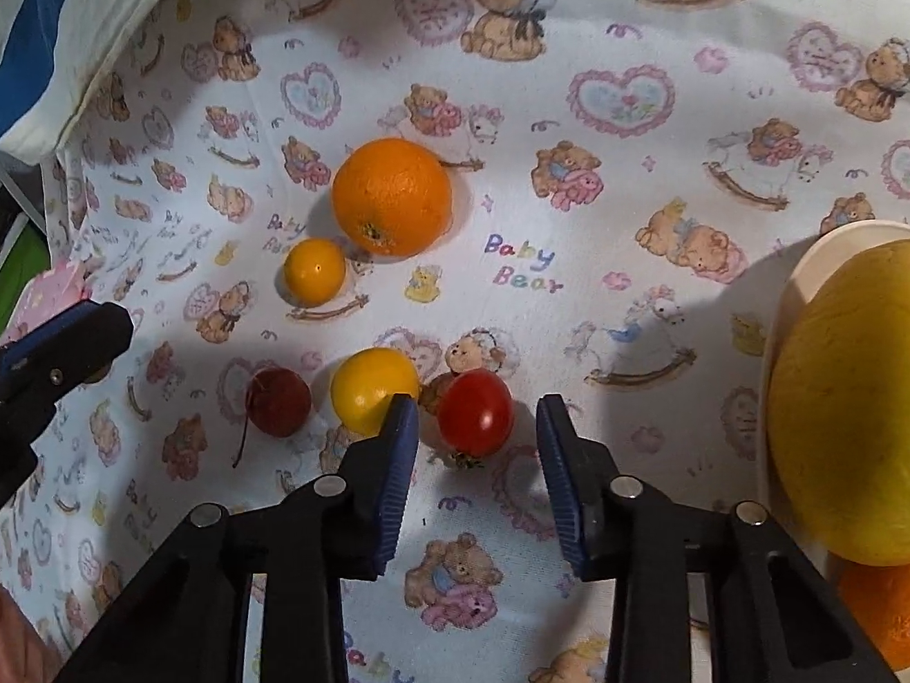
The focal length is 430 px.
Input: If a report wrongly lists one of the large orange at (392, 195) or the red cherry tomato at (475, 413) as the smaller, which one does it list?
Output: The large orange.
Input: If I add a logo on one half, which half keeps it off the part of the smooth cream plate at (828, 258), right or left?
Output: Left.
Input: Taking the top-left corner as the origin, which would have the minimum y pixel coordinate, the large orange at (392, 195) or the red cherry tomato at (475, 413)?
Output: The large orange.
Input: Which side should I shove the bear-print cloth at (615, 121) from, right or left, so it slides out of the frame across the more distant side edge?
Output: Right.
